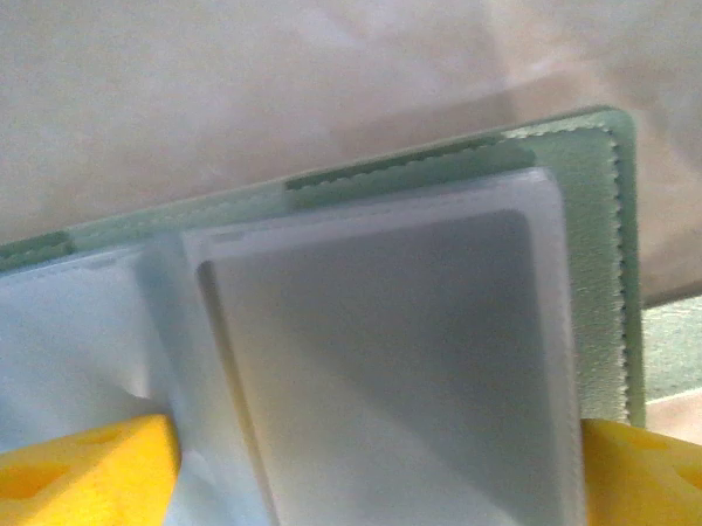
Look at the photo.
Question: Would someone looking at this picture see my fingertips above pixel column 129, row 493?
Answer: Yes.

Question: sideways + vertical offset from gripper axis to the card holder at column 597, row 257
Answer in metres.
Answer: It's 0.044 m to the right and 0.036 m up in the gripper's frame.

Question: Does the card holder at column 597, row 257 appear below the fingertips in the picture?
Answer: No.

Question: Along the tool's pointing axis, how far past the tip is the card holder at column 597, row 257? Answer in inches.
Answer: 0.5 in along the approach axis.

